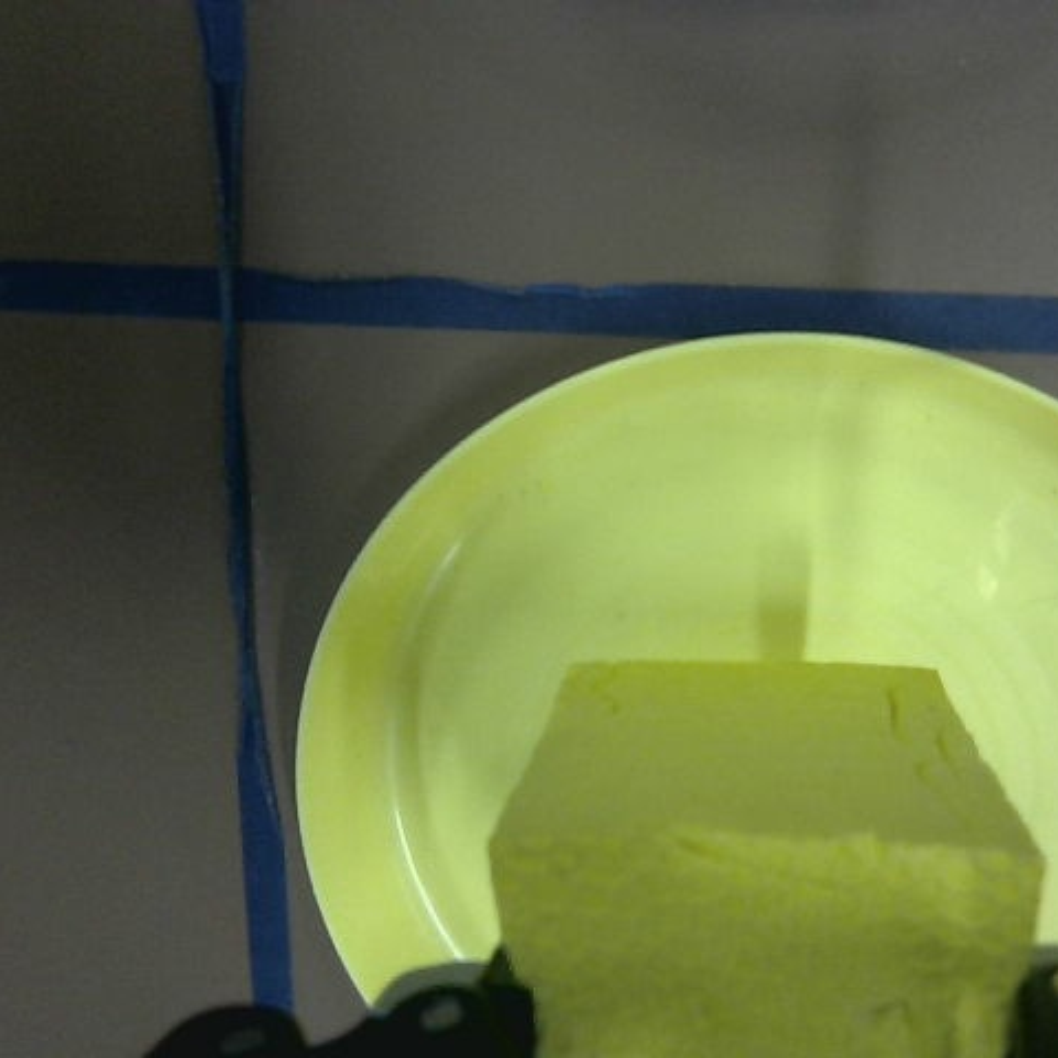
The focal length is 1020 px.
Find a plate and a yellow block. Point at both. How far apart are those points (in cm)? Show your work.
Plate: at (843, 541), depth ≈ 19.6 cm
Yellow block: at (765, 849), depth ≈ 11.6 cm
Offset across the image ≈ 4.1 cm
Depth offset = 19.6 - 11.6 = 8.0 cm
Distance = √(offset across the image² + depth offset²) = √(4.1² + 8.0²) = 9.0 cm
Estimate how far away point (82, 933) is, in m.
0.24
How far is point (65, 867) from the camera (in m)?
0.24
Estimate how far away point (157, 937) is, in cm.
23.7
